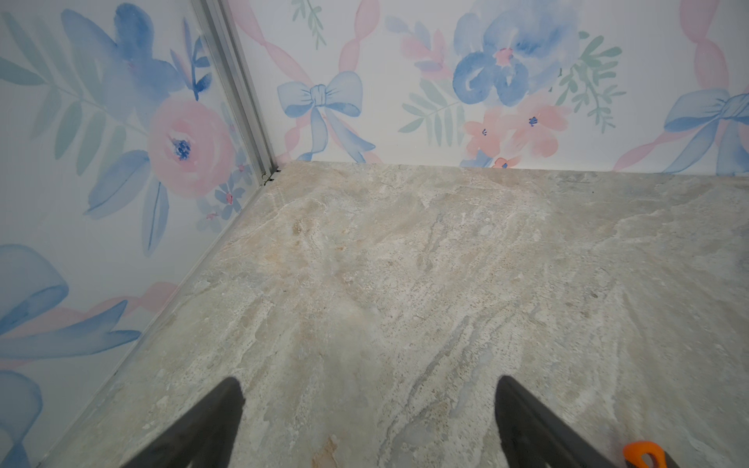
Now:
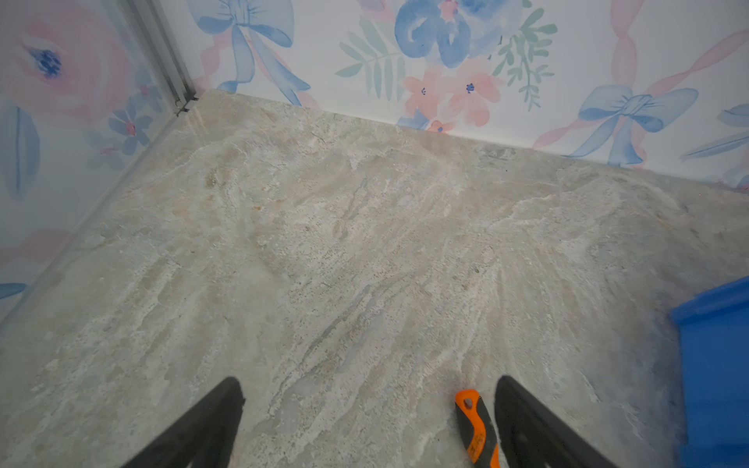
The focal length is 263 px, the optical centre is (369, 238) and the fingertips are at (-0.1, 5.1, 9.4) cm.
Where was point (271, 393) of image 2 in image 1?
[377, 441]
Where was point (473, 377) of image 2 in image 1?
[636, 428]
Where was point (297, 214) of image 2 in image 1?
[378, 251]
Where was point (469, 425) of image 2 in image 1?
out of view
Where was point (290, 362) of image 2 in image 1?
[393, 403]
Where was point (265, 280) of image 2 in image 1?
[355, 315]
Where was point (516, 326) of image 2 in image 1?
[675, 360]
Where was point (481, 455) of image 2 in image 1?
out of view
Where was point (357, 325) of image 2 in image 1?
[464, 361]
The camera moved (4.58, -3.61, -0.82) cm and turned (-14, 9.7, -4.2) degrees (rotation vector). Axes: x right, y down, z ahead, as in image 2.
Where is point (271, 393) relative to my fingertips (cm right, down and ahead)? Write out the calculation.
Same point in image 1: (377, 441)
Lens distortion: small
Corrected for the turn = (377, 441) rotated by (14, -9.7, 4.2) degrees = (323, 354)
Parallax in x = 323 − 271 = 52 px
Pixels from centre = 323 − 369 = -46 px
Depth = (focal length × move right − pixels from centre × move ahead) / parallax = (263 × 4.58 − (-46) × (-0.82)) / 52 = (1204.54 − 37.72) / 52 = 1166.82 / 52 = 22.4 cm
Right of the camera ≈ -8.3 cm
Down from the camera ≈ 12.4 cm
From the fingertips = (right, down, depth) − fingertips = (-8.3, 12.4, 22.4) − (-0.1, 5.1, 9.4) = (-8.2, 7.3, 13.0) cm
Between the fingers? no
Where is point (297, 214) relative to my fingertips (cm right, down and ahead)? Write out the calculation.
Same point in image 1: (378, 251)
Lens distortion: small
Corrected for the turn = (378, 251) rotated by (14, -9.7, 4.2) degrees = (334, 185)
Parallax in x = 334 − 297 = 37 px
Pixels from centre = 334 − 369 = -35 px
Depth = (focal length × move right − pixels from centre × move ahead) / parallax = (263 × 4.58 − (-35) × (-0.82)) / 37 = (1204.54 − 28.7) / 37 = 1175.84 / 37 = 31.8 cm
Right of the camera ≈ -8.7 cm
Down from the camera ≈ -2.7 cm
From the fingertips = (right, down, depth) − fingertips = (-8.7, -2.7, 31.8) − (-0.1, 5.1, 9.4) = (-8.6, -7.8, 22.4) cm
Between the fingers? no
